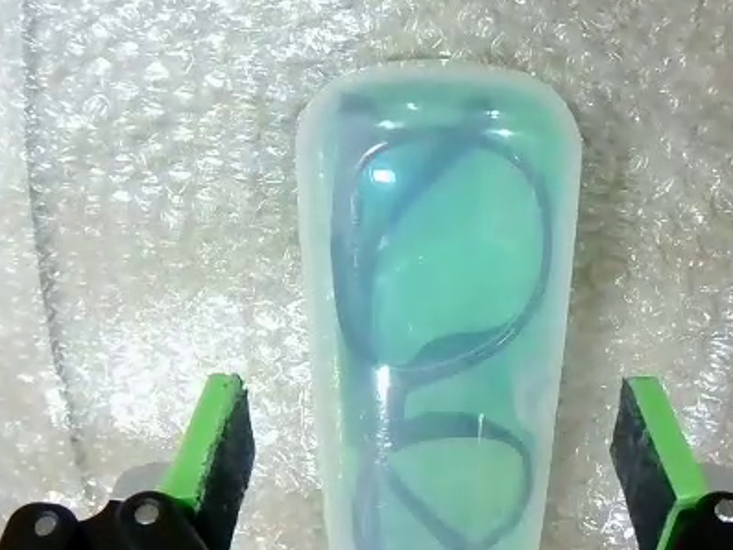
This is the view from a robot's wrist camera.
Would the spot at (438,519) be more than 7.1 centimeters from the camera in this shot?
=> Yes
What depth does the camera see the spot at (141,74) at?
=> Around 16.6 centimeters
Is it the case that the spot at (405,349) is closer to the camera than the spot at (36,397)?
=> Yes
